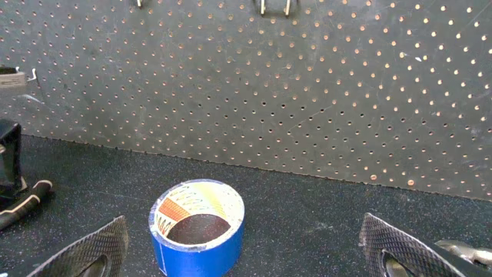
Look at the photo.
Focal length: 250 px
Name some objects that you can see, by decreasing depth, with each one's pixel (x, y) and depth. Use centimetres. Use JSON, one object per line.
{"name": "silver metal tool", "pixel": [466, 251], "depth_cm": 25.5}
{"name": "blue tape roll", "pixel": [215, 258], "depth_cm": 21.5}

